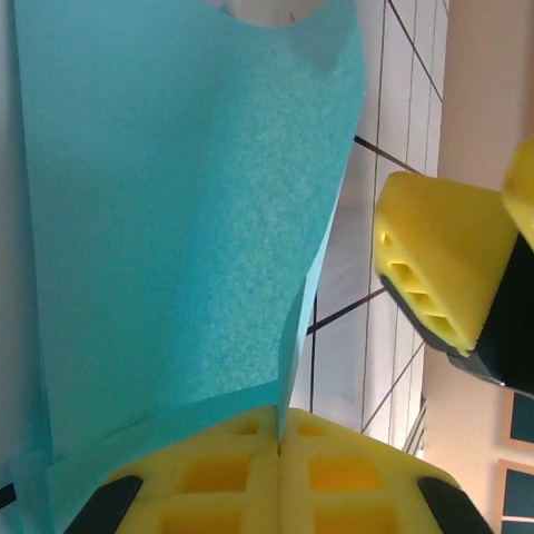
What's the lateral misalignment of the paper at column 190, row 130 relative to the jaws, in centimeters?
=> left by 2.3 centimeters
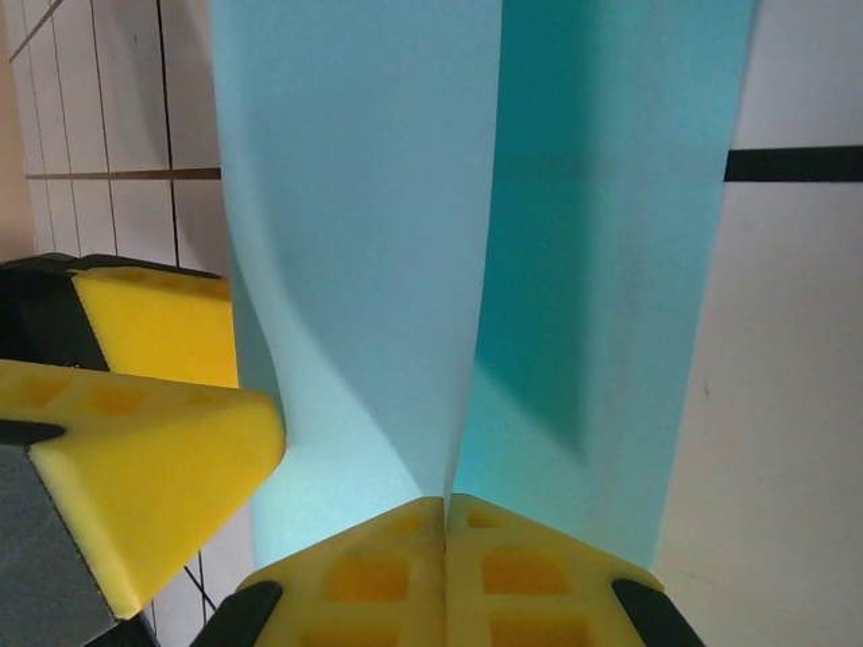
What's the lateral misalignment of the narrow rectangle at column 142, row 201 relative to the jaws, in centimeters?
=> left by 13.9 centimeters
